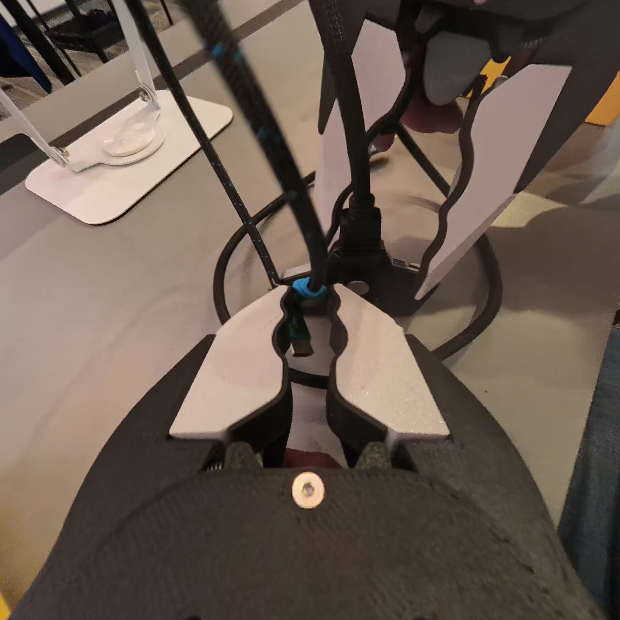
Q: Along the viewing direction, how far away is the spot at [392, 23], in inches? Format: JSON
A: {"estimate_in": 3.9}
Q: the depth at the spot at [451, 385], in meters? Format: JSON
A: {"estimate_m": 0.074}
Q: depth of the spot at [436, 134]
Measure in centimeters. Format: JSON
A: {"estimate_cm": 28.1}
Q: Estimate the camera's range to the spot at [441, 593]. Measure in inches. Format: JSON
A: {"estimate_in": 1.5}
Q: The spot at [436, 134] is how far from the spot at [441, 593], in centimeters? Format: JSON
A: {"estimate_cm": 35.5}
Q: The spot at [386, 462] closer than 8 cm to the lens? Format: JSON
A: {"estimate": true}
